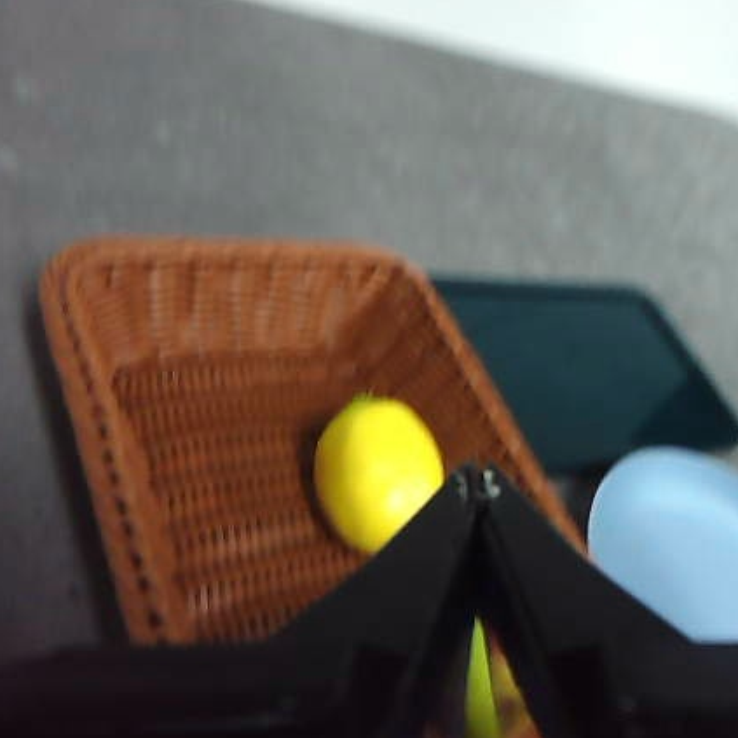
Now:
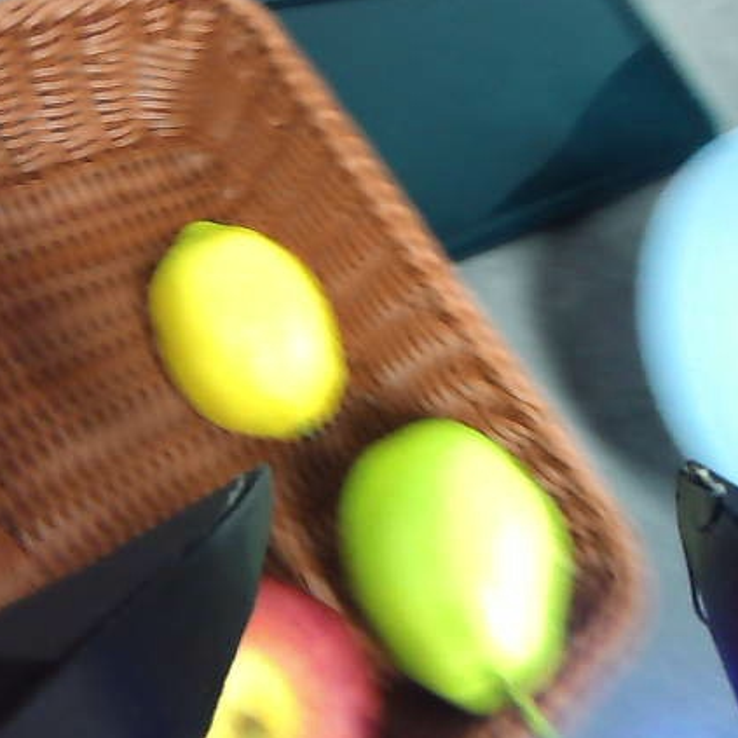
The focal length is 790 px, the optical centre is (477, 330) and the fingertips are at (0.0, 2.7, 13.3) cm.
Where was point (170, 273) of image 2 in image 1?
[344, 422]
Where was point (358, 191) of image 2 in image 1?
[474, 400]
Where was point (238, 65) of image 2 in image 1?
[399, 311]
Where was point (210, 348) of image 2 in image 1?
[365, 473]
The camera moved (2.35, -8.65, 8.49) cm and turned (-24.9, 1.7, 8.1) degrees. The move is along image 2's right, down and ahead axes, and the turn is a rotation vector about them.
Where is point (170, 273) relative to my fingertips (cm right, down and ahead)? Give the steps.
Same point in image 1: (344, 422)
Lens distortion: small
With the camera's turn undone = (344, 422) rotated by (24.9, -1.7, -8.1) degrees = (303, 91)
Disparity in y = 91 - 273 = -182 px
Pixels from centre = 91 - 330 = -239 px
Depth = (focal length * move down - pixels from centre * move ahead) / disparity = (790 * (-8.65) - (-239) * 8.49) / (-182) = (-6833.5 - (-2029.11)) / (-182) = -4804.39 / (-182) = 26.4 cm
Right of the camera = (x - centre x) * depth / focal length = (170 - 477) * 26.4 / 790 = -10.3 cm
Down from the camera = (y - centre y) * depth / focal length = (273 - 330) * 26.4 / 790 = -1.9 cm
From the fingertips = (right, down, depth) - fingertips = (-10.3, -1.9, 26.4) - (0.0, 2.7, 13.3) = (-10.3, -4.6, 13.1) cm
If I closed now, would that point be between the fingertips? no
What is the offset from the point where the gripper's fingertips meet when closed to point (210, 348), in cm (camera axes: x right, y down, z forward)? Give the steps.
Same point in image 1: (365, 473)
Lens distortion: small
With the camera's turn undone = (365, 473) rotated by (24.9, -1.7, -8.1) degrees = (336, 141)
Disparity in y = 141 - 348 = -207 px
Pixels from centre = 141 - 330 = -189 px
Depth = (focal length * move down - pixels from centre * move ahead) / disparity = (790 * (-8.65) - (-189) * 8.49) / (-207) = (-6833.5 - (-1604.61)) / (-207) = -5228.89 / (-207) = 25.3 cm
Right of the camera = (x - centre x) * depth / focal length = (210 - 477) * 25.3 / 790 = -8.6 cm
Down from the camera = (y - centre y) * depth / focal length = (348 - 330) * 25.3 / 790 = 0.6 cm
From the fingertips = (right, down, depth) - fingertips = (-8.6, 0.6, 25.3) - (0.0, 2.7, 13.3) = (-8.6, -2.1, 12.0) cm
If I closed now, would that point be between the fingertips? no
